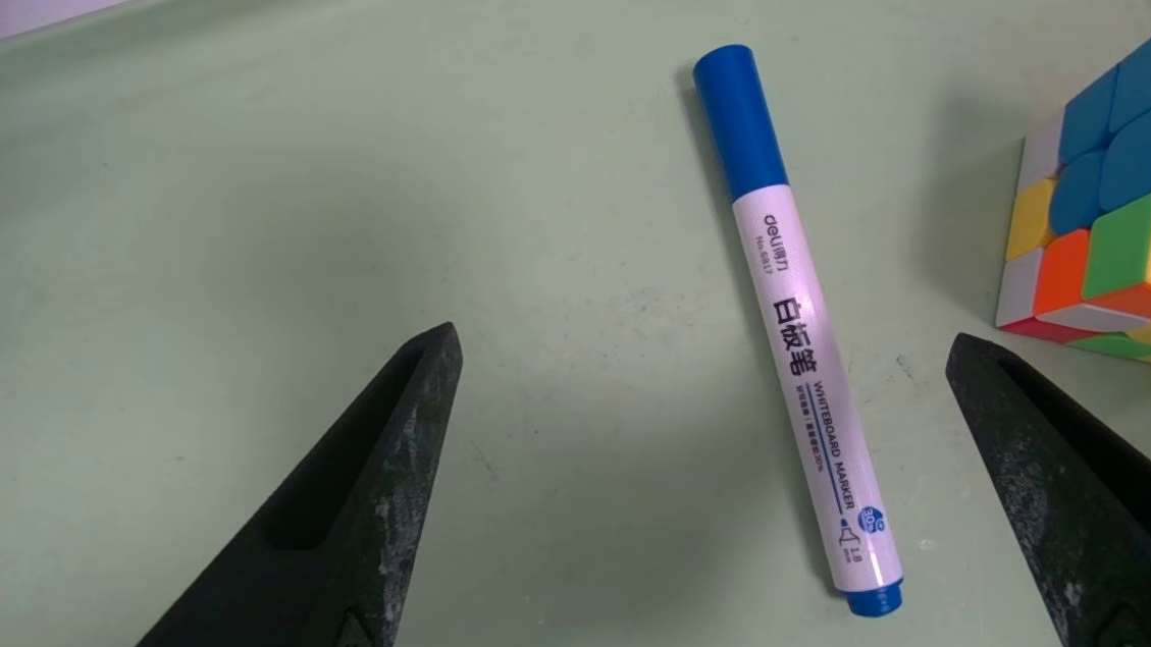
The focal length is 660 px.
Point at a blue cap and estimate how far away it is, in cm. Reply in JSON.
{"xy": [727, 79], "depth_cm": 16.6}
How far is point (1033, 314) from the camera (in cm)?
15.5
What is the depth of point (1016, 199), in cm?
17.3
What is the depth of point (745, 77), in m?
0.166
